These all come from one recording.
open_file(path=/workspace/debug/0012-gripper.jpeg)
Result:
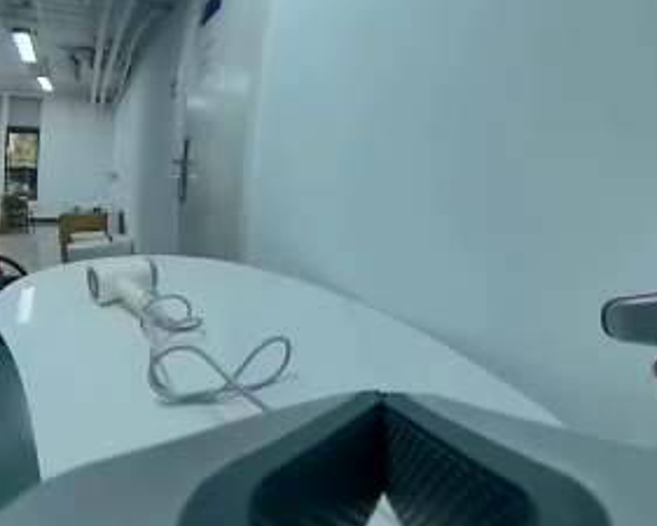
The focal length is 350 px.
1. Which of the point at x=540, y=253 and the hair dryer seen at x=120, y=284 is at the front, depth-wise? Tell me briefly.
It looks like the point at x=540, y=253 is nearer.
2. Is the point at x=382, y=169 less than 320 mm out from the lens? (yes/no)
No
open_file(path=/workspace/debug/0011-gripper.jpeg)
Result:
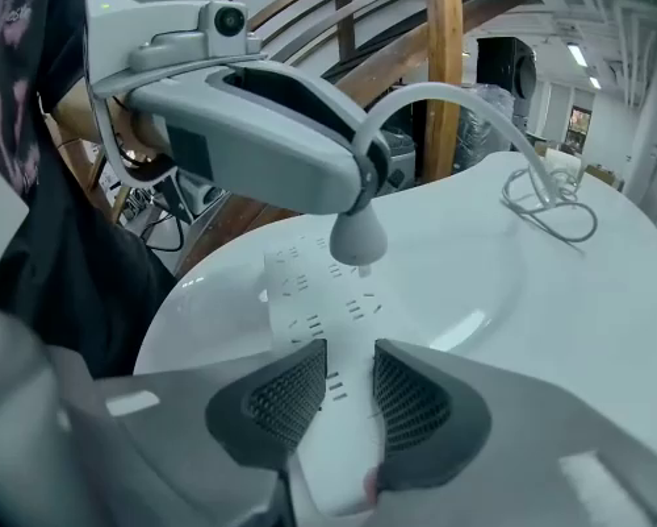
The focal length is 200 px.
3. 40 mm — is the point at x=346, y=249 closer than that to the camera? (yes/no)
No
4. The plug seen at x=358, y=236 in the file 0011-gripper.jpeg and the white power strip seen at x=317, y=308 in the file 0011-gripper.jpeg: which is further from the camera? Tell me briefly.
I think the white power strip.
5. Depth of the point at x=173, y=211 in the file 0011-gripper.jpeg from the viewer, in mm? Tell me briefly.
It's about 137 mm away.
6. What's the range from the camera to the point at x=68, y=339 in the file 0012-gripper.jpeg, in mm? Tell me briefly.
Roughly 460 mm from the viewpoint.
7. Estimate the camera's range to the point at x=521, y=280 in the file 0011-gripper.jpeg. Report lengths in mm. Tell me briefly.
Somewhere near 147 mm.
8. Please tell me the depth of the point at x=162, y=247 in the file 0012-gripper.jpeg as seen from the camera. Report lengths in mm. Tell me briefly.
2217 mm or so.
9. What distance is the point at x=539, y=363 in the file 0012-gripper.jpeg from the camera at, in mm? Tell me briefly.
Roughly 419 mm from the viewpoint.
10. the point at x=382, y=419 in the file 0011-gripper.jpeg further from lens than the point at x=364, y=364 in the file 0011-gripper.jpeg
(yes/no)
No
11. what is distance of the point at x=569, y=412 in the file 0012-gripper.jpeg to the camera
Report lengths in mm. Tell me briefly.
Maybe 386 mm.
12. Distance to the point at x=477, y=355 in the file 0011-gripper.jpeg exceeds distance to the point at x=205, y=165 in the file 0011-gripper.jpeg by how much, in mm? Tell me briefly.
42 mm more distance.
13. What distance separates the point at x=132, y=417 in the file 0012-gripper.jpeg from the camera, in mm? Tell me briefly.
Depth: 337 mm.
